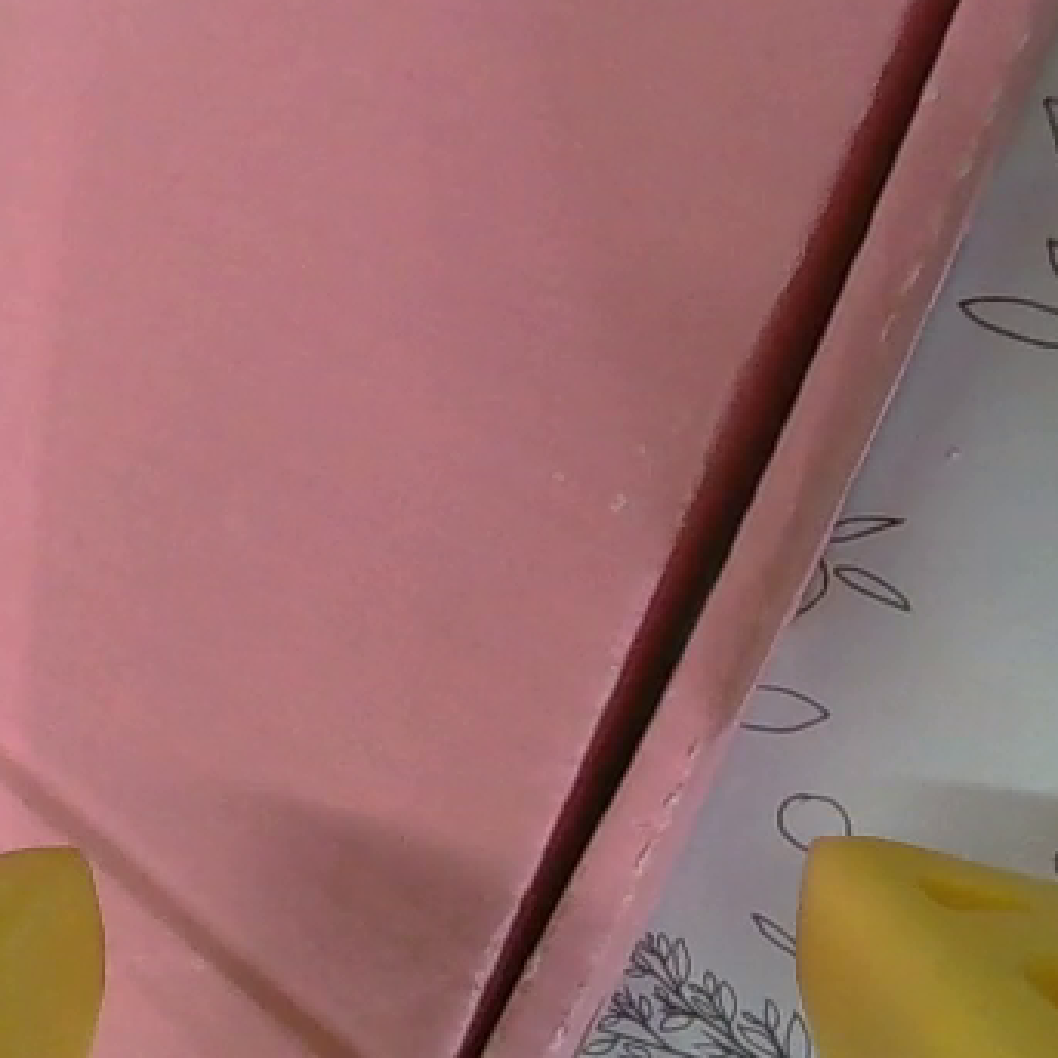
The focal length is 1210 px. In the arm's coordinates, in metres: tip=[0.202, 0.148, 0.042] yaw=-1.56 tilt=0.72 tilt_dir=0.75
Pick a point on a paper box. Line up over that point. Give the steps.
Paper box: at (195, 272)
Where the gripper would land: (518, 861)
Error right in the image ≈ -0.034 m
Error up in the image ≈ 0.055 m
Image right, in the arm's axes = (cos(yaw), sin(yaw)) = (cos(-1.56), sin(-1.56)) = (0.011, -1.000)
Image up, in the arm's axes = (-sin(yaw), cos(yaw)) = (1.000, 0.011)
Move = error right · image right + error up · image up = -0.034 · (0.011, -1.000) + 0.055 · (1.000, 0.011) = (0.055, 0.035) m
Target = tip + move = (0.202, 0.148) + (0.055, 0.035) = (0.257, 0.183) m
Length of the move = √(0.055² + 0.035²) = 0.065 m
Already lined up (within 0.02 m)? 0.065 ≥ 0.02, so no
